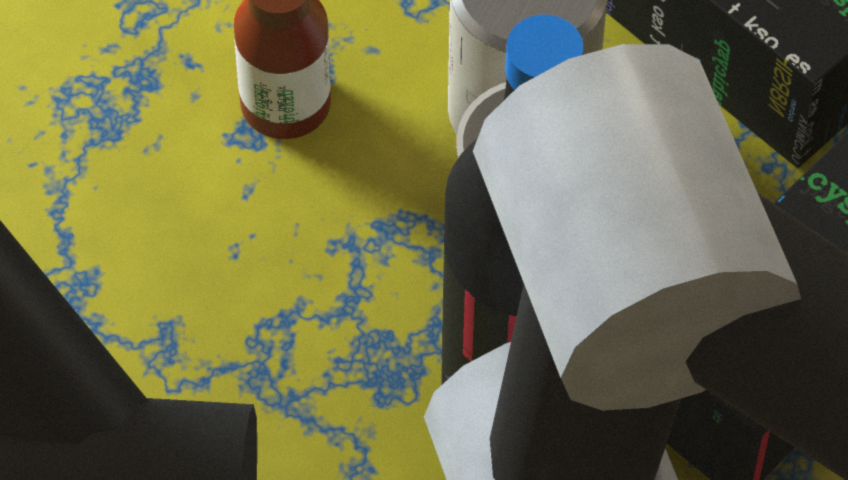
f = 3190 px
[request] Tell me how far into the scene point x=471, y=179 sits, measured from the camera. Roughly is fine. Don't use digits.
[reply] One hundred thirty-three centimetres
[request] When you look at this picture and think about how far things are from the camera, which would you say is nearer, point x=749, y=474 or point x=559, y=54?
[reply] Point x=559, y=54
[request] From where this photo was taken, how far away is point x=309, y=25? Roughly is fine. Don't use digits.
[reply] One hundred fifty-two centimetres
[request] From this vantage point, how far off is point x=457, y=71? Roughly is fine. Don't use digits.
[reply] One hundred fifty-three centimetres
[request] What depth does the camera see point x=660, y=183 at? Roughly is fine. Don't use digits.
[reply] One hundred six centimetres
